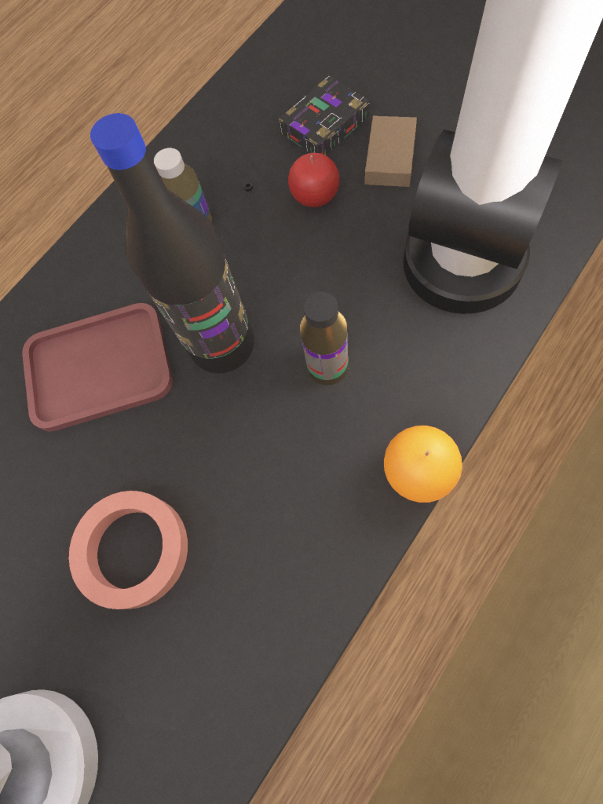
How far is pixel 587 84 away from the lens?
0.71 m

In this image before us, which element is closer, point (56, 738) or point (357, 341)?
point (56, 738)

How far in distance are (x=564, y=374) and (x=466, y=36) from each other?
0.85 meters

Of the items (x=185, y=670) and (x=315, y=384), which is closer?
(x=185, y=670)

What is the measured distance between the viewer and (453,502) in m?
1.27

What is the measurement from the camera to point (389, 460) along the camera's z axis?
0.52m

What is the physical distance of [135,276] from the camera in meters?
0.67

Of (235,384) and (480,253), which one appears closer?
(480,253)

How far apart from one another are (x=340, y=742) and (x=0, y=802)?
0.89 metres

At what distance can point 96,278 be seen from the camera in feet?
2.22

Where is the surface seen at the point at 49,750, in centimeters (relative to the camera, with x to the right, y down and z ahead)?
(-21.5, 29.7, 47.1)

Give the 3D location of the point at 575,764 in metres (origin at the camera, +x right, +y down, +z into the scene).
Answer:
(0.232, 0.306, 0.466)

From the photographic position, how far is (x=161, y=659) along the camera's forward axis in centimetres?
52.0

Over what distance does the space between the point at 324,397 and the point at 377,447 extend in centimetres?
7.9

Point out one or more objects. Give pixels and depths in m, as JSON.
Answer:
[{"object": "box", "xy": [324, 116], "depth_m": 0.700}]

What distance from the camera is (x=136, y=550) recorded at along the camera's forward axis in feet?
1.83

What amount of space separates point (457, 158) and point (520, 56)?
10.5cm

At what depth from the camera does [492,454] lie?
51.23 inches
